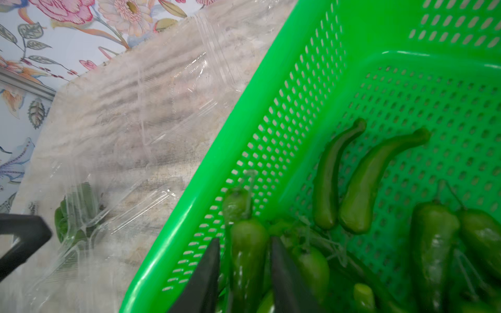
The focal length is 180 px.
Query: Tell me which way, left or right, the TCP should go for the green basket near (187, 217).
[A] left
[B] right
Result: A
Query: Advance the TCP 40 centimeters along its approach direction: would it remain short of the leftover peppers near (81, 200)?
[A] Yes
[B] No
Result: B
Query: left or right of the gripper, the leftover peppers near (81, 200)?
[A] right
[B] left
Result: B
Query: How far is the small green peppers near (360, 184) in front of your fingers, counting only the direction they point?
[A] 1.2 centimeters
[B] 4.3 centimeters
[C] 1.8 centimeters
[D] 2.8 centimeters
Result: B
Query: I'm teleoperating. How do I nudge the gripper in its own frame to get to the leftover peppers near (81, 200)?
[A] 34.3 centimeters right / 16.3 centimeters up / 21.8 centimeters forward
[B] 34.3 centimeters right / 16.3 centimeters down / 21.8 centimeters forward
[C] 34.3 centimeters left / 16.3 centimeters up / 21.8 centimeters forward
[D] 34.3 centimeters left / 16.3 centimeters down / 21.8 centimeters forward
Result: D
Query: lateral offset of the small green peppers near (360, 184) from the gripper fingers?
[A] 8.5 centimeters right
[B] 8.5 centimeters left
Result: A
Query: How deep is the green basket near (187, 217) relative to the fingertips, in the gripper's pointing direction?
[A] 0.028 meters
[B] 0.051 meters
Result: A
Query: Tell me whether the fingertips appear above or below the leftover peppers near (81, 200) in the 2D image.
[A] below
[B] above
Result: A
